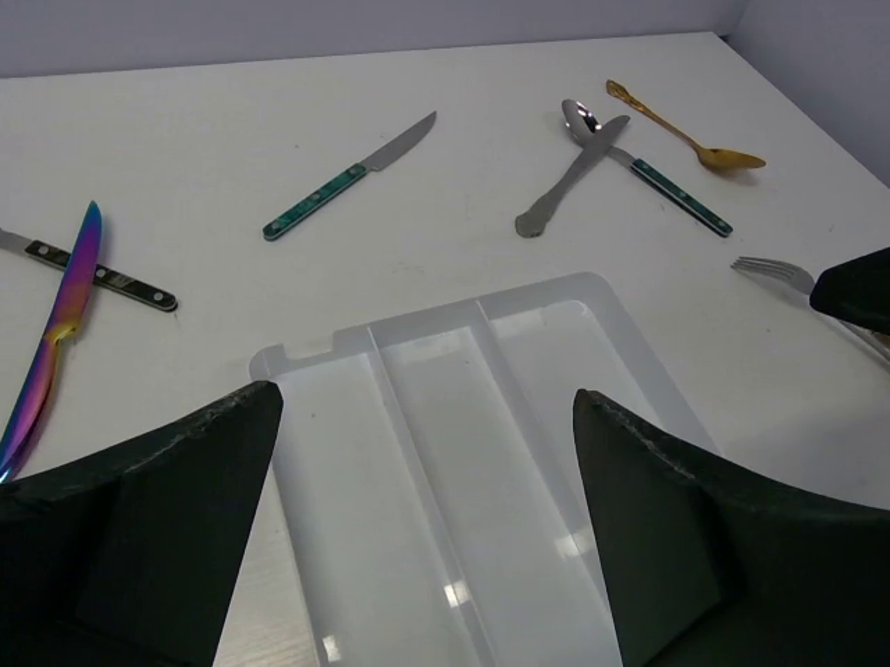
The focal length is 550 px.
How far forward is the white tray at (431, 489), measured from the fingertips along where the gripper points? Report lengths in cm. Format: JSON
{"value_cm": 5.5}
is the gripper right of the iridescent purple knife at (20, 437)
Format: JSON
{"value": true}
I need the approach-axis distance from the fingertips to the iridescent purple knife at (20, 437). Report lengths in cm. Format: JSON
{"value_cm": 7.2}
